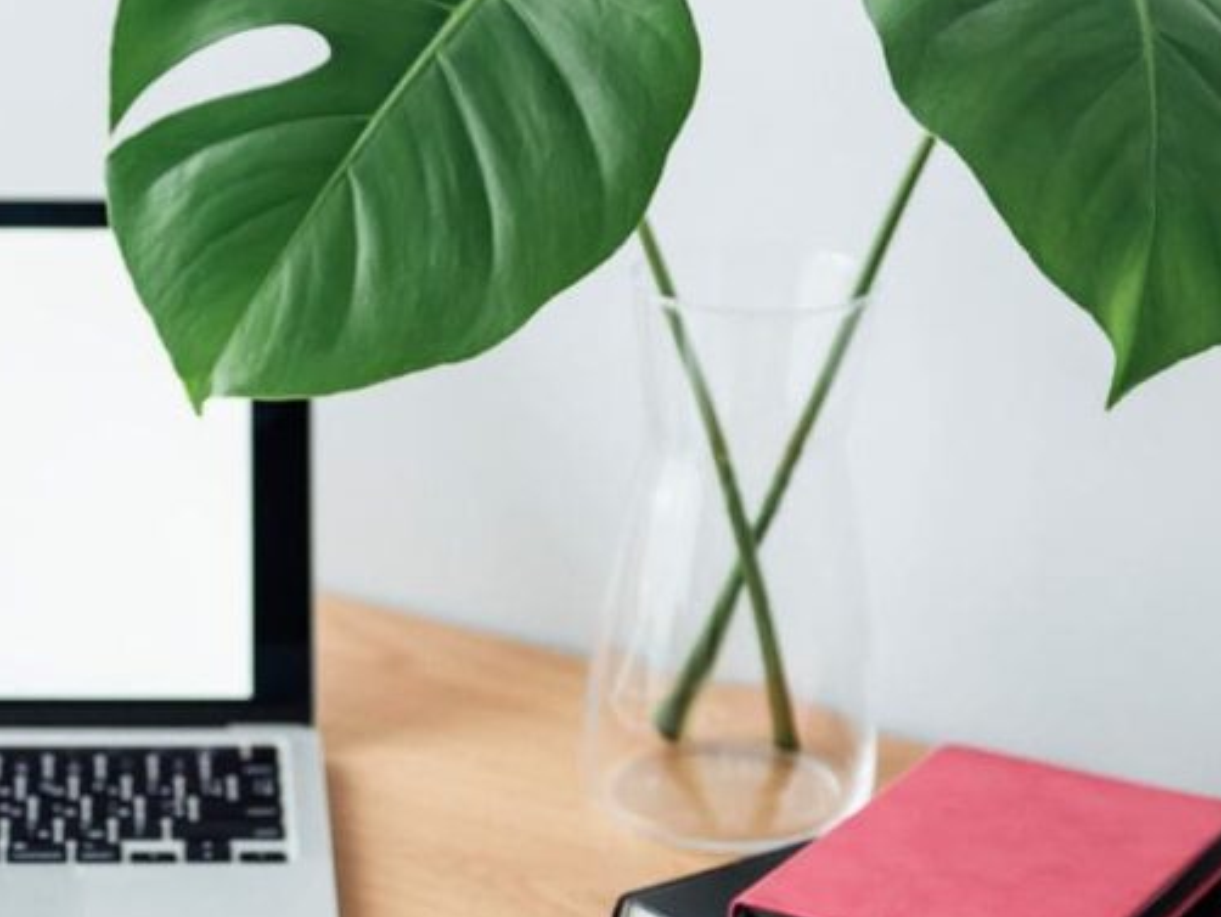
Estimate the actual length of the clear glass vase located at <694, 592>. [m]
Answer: 0.22
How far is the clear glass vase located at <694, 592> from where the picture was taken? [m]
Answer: 1.46
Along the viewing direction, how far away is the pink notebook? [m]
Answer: 1.32
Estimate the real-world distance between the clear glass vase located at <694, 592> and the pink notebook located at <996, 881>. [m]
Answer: 0.19
